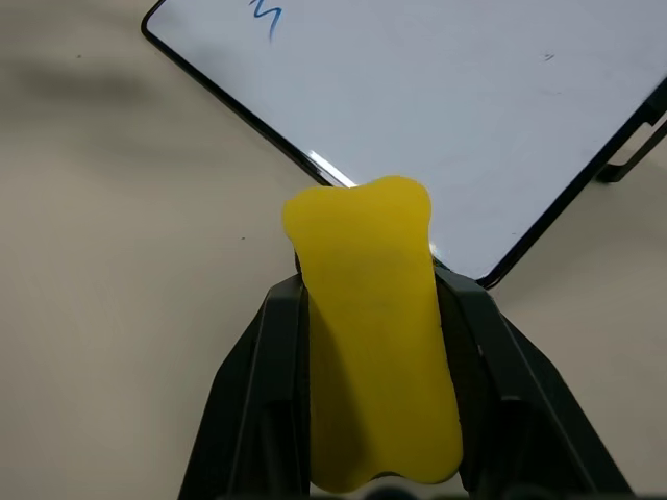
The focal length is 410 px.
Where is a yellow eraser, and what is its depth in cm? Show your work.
Pixel: (383, 401)
Opposite edges: (356, 188), (388, 472)
Apparent size = √((388 − 356)² + (472 − 188)²) = 286 px
True size ≈ 6.0 cm
Distance = focal length × true size ÷ apparent size = 410 × 6.0 ÷ 286 = 8.6 cm
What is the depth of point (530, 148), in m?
0.175
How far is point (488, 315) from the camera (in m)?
0.074
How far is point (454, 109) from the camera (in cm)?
18.9
